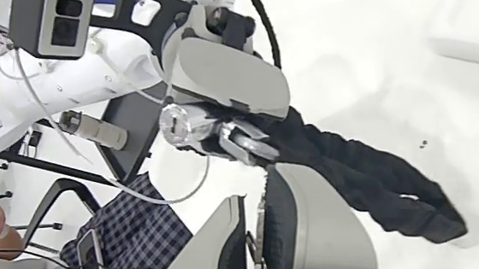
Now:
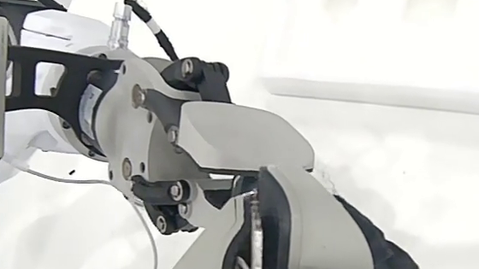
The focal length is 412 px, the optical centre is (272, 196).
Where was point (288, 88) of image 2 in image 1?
[457, 51]
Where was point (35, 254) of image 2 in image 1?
[197, 174]
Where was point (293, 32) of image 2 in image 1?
out of view
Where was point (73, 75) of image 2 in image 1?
moved
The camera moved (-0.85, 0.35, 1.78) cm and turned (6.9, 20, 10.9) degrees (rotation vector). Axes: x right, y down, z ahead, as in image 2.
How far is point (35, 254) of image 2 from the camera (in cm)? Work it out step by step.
Match in image 1: (197, 174)
Lens distortion: small
Without the rotation = (197, 174) rotated by (-6.9, -20, -10.9) degrees = (33, 256)
Disparity in x = 33 - 35 = -2 px, too small to triangulate
Estimated depth ≈ 57.9 cm
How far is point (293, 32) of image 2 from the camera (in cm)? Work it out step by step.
Match in image 1: out of view, so can't triangulate
Estimated depth ≈ 44.6 cm
